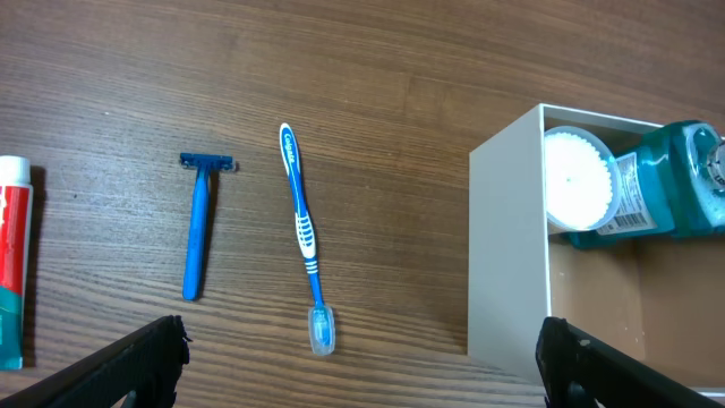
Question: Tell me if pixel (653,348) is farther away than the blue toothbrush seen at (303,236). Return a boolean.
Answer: true

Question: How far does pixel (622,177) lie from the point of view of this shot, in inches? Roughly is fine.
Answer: about 11 inches

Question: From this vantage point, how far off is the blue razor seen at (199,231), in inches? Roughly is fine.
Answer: about 11 inches

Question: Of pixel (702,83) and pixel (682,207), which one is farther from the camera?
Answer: pixel (702,83)

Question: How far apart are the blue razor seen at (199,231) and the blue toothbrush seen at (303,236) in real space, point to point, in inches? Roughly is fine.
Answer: about 3 inches

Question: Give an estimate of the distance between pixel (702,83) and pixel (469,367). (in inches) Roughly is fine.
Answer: about 17 inches

